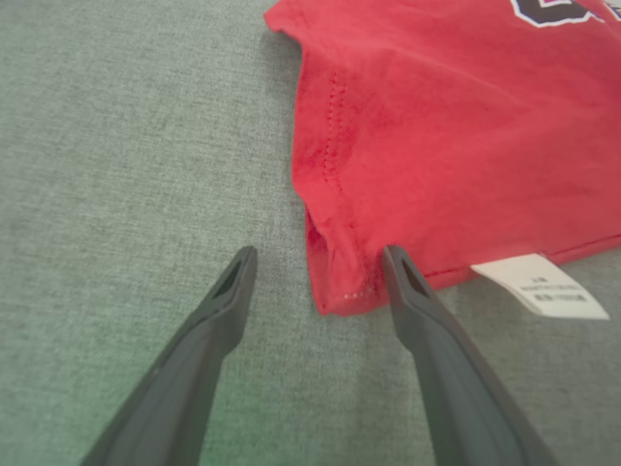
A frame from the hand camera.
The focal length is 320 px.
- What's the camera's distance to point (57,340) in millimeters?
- 87 mm
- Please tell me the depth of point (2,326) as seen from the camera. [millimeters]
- 86 mm
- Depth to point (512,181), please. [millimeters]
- 136 mm
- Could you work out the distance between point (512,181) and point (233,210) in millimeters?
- 119 mm
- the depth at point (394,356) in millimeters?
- 95 mm
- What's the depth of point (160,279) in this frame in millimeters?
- 98 mm
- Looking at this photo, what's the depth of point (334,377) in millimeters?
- 91 mm
